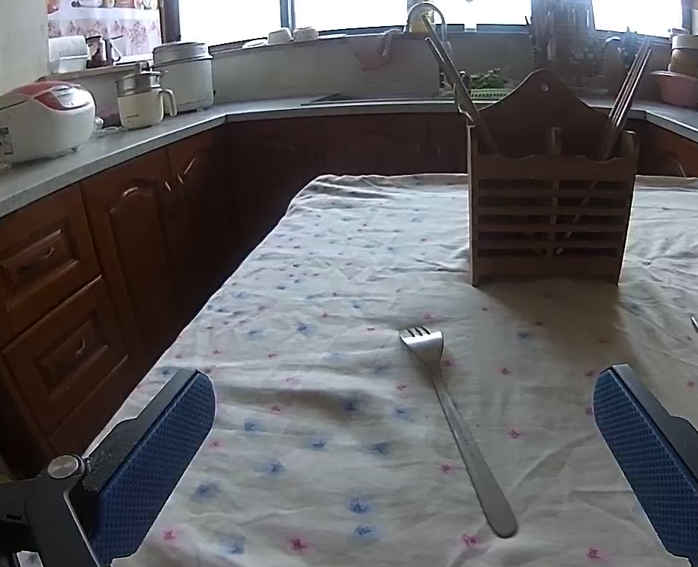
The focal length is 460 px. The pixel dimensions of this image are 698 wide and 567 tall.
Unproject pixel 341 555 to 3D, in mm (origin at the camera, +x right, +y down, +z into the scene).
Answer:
(-7, 123, 182)

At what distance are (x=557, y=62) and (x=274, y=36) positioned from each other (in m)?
1.261

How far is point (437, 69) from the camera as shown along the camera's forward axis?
171.9 cm

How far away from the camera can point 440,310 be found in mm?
360

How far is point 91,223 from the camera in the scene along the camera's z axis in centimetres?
95.8

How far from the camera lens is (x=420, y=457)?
0.231 metres

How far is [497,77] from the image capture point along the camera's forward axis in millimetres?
1394

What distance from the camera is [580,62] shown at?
1427 mm

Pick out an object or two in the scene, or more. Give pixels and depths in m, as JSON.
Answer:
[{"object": "brown wooden holder box", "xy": [549, 203], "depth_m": 0.350}, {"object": "shiny metal fork", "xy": [457, 431], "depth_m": 0.245}, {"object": "flowery cloth", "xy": [303, 314], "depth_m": 0.372}]

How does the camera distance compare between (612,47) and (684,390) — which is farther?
(612,47)

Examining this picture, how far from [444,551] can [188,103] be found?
187.9cm

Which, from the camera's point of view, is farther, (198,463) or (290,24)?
(290,24)

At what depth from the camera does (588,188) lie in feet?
1.106

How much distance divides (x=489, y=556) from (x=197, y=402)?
14.9 cm

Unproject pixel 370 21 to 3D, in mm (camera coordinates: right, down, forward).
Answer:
(75, -1214, 1901)

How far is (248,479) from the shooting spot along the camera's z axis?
225 mm

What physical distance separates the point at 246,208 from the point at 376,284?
1323mm

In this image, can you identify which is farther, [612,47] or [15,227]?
[612,47]
